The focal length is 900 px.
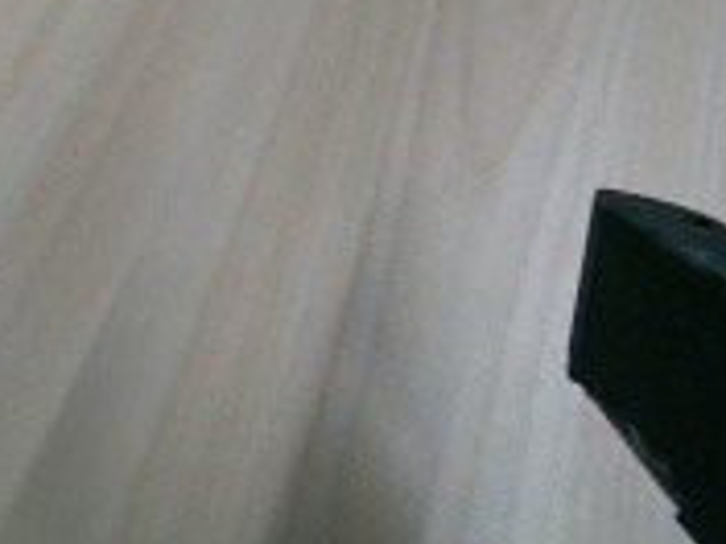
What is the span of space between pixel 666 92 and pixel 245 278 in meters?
0.090

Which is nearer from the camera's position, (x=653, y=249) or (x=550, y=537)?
(x=653, y=249)

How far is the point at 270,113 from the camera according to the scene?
0.511 feet

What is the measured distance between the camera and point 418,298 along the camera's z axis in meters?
0.149

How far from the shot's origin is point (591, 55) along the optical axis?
17.9cm

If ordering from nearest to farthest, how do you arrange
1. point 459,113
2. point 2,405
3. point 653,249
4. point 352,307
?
point 653,249, point 2,405, point 352,307, point 459,113

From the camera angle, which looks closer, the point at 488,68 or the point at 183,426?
the point at 183,426

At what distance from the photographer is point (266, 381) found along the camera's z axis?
0.137m

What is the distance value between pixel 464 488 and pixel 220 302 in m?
0.045

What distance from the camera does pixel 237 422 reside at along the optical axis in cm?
13.3

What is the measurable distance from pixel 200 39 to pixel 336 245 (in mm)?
46

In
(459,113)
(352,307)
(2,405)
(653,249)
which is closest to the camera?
(653,249)

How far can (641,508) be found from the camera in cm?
14.4

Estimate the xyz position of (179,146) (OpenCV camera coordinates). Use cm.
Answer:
(-3.1, -2.1, 14.9)

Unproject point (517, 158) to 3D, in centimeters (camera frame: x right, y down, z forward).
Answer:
(2.6, -2.0, 16.5)

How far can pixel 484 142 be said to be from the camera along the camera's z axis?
6.47 inches

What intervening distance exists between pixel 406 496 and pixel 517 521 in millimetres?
16

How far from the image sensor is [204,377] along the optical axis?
13.5 cm

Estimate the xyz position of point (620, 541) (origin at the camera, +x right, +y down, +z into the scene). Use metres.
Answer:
(0.036, 0.038, 0.142)

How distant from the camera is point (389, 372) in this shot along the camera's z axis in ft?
0.468

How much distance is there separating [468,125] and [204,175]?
4.9 centimetres
